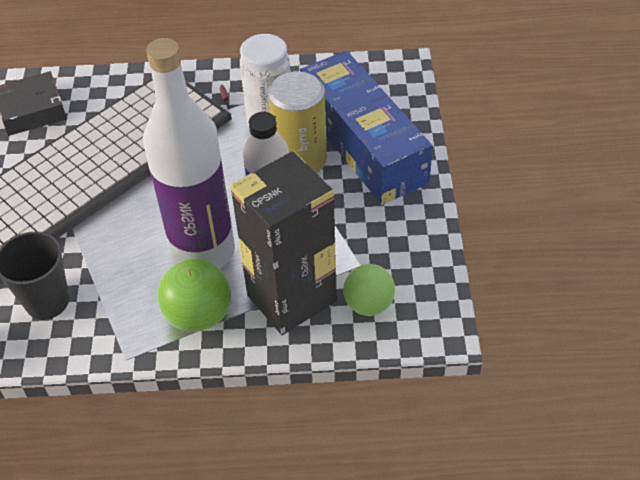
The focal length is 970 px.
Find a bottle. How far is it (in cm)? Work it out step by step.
Pixel: (186, 165)
Opposite edges: (148, 159), (219, 148)
Span in the image = sqrt((219 - 148)^2 + (159 - 148)^2) = 72 px
Physical span: about 7.3 cm
Distance = focal length * physical span / span in the image = 970 * 7.3 / 72 = 98.3 cm
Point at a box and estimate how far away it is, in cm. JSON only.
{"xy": [287, 240], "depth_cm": 94.2}
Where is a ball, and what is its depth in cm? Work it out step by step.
Pixel: (369, 289)
Opposite edges: (351, 308), (386, 272)
Span in the image = sqrt((386 - 351)^2 + (308 - 272)^2) = 50 px
Physical span: about 5.4 cm
Distance = focal length * physical span / span in the image = 970 * 5.4 / 50 = 104.8 cm
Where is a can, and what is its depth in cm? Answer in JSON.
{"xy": [300, 115], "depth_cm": 111.4}
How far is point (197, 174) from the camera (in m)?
0.987
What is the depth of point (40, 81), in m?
1.287
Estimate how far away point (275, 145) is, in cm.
106.3
